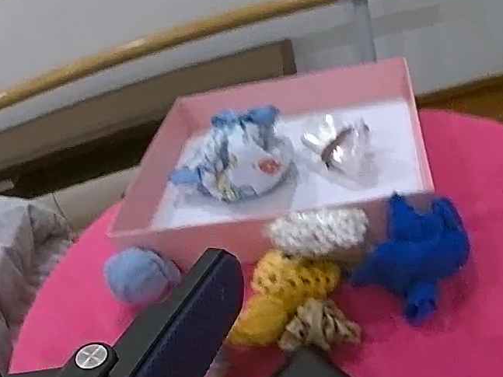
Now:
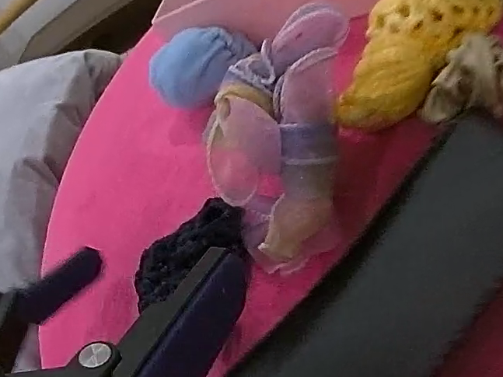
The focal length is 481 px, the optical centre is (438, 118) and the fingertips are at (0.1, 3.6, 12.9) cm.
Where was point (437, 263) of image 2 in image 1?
out of view
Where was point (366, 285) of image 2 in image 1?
out of view
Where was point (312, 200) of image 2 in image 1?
out of view
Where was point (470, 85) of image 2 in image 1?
[307, 332]
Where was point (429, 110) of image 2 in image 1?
[283, 342]
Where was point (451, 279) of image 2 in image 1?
out of view
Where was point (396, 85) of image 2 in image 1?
[264, 327]
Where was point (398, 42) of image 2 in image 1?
[267, 299]
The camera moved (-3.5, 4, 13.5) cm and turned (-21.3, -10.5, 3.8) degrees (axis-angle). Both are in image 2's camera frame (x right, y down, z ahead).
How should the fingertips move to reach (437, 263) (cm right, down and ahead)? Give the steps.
Match in image 1: out of view, so can't triangulate
Depth by eye ≈ 14.2 cm
Right of the camera = (x - centre x) * depth / focal length = (437 - 438) * 14.2 / 481 = 0.0 cm
Down from the camera = (y - centre y) * depth / focal length = (263 - 118) * 14.2 / 481 = 4.3 cm
Offset = (right, down, depth) - fingertips = (0.0, 4.3, 14.2) - (0.1, 3.6, 12.9) = (-0.1, 0.7, 1.3) cm
If I closed now, would that point be between the fingertips? maybe
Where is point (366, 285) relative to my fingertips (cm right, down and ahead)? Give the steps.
Match in image 1: out of view, so can't triangulate
Depth by eye ≈ 14.2 cm
Right of the camera ≈ -2.2 cm
Down from the camera ≈ 5.2 cm
Offset = (right, down, depth) - fingertips = (-2.2, 5.2, 14.2) - (0.1, 3.6, 12.9) = (-2.3, 1.6, 1.3) cm
If I closed now, would that point be between the fingertips? no
